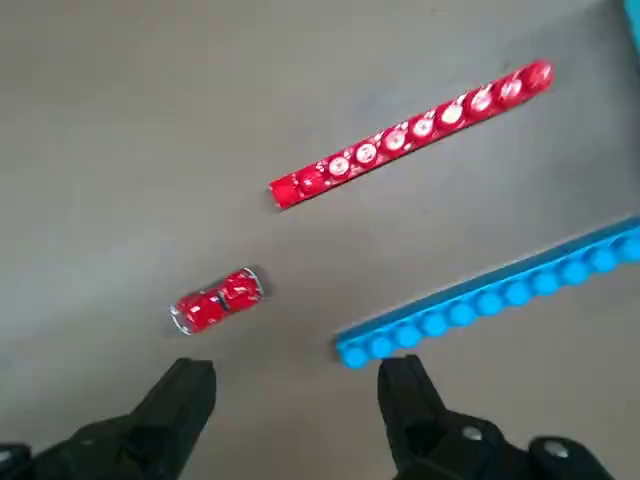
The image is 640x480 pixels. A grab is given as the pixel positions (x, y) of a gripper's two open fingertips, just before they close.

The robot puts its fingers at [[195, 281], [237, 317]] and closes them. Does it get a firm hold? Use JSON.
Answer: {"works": true}

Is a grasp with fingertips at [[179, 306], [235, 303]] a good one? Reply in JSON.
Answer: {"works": false, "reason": "too_narrow"}

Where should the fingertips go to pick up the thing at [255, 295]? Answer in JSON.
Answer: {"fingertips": [[205, 279], [229, 322]]}

